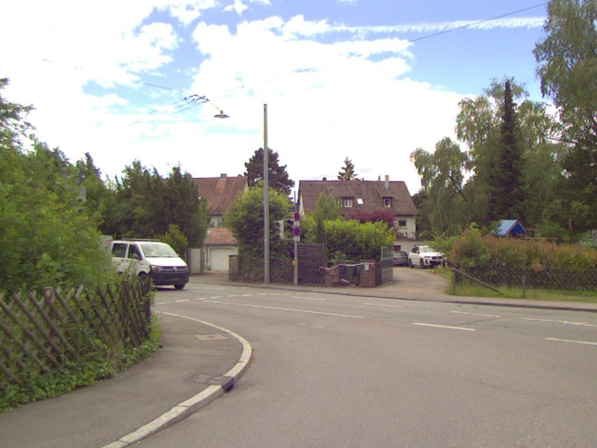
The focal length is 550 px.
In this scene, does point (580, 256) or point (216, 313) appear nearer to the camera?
point (216, 313)

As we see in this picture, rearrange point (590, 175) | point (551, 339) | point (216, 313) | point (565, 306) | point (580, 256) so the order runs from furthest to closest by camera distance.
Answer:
point (590, 175)
point (580, 256)
point (565, 306)
point (216, 313)
point (551, 339)

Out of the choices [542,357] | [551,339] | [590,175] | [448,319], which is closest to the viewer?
[542,357]

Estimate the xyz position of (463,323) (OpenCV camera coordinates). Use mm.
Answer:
(3649, 2117, 11881)

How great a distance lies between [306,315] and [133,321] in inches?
231

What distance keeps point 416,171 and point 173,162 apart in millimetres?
25513

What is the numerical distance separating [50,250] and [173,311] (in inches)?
230

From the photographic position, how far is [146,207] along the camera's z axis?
1473 inches

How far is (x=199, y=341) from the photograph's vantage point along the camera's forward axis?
9.19 meters

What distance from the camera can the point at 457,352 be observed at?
863 cm

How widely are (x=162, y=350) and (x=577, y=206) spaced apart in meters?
31.8

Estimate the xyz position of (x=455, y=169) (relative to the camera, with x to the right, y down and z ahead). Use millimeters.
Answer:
(14077, -4652, 49080)

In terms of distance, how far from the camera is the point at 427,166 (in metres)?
53.8

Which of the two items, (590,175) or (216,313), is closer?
(216,313)

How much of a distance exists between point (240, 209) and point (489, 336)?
19.0 m

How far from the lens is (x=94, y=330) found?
22.8 feet

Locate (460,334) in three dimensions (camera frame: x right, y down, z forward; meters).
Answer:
(3.13, 2.05, 10.37)

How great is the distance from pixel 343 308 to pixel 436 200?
40.2 meters

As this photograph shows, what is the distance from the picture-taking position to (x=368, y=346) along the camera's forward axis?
916 centimetres

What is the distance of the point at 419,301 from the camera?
56.8 ft

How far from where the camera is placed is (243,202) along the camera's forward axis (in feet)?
92.0

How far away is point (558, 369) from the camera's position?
7239 millimetres

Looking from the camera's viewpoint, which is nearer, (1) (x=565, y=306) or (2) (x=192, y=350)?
(2) (x=192, y=350)
